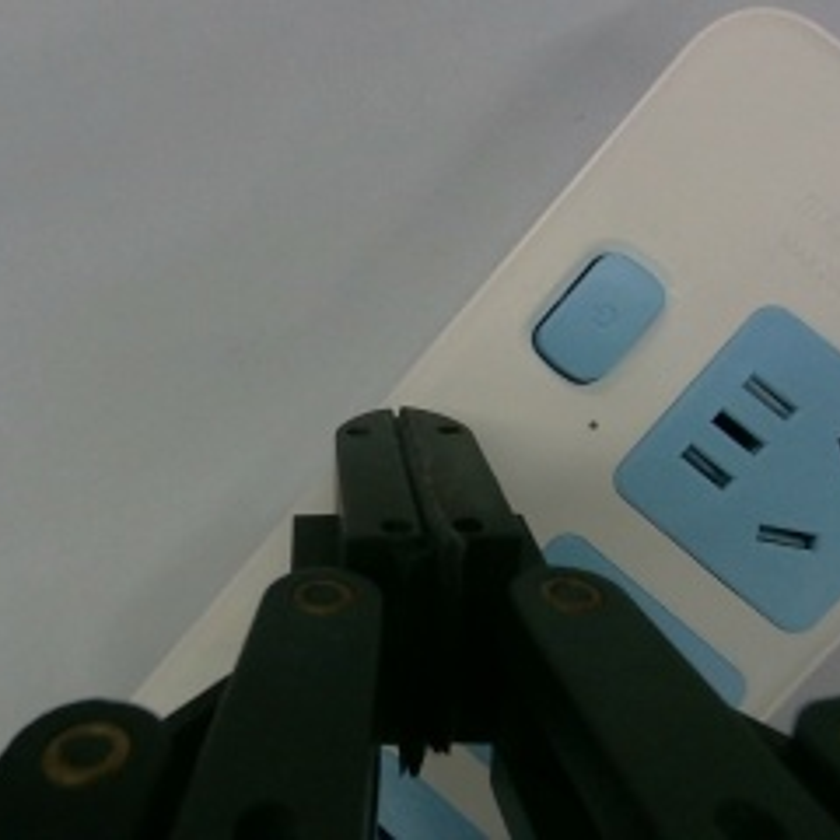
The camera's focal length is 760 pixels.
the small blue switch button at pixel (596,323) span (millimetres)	18
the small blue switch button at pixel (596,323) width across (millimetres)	11
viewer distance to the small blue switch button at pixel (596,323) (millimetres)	106
